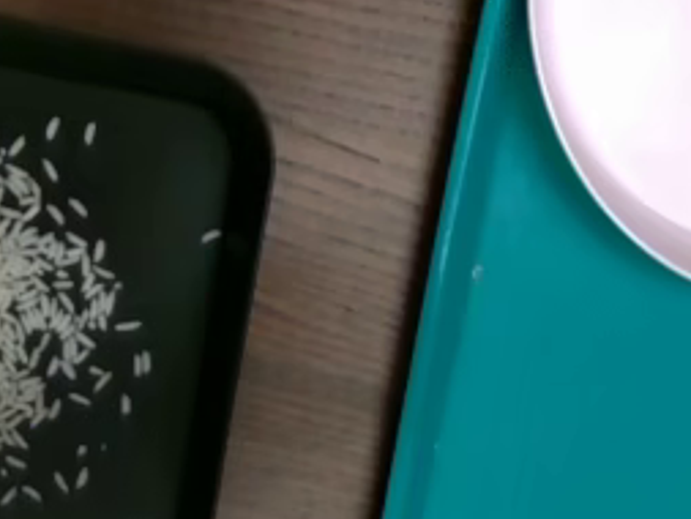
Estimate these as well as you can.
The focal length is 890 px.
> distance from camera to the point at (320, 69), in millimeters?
265 mm.
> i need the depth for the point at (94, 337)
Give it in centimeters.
26.2 cm.
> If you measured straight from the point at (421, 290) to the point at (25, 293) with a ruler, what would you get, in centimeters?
11.7 cm.
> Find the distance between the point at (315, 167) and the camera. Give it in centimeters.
26.8 cm.
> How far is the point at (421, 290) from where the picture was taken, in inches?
10.9 in.
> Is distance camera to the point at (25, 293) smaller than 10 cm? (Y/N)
N.
